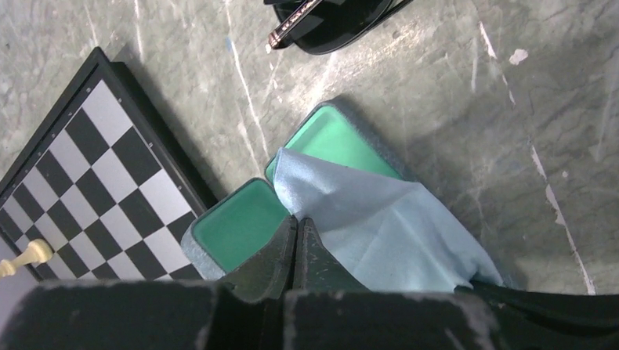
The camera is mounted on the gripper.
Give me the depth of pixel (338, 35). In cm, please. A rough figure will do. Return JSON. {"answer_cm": 17}
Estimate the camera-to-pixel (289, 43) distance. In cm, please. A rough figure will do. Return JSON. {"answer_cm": 18}
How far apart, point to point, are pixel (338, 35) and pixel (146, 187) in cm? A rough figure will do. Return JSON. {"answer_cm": 18}
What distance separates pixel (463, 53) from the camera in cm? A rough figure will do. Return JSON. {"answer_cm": 16}
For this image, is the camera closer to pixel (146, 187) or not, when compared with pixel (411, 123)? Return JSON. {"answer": false}
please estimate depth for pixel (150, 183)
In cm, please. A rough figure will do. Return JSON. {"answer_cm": 25}
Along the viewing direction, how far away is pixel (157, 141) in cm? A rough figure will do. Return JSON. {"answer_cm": 23}
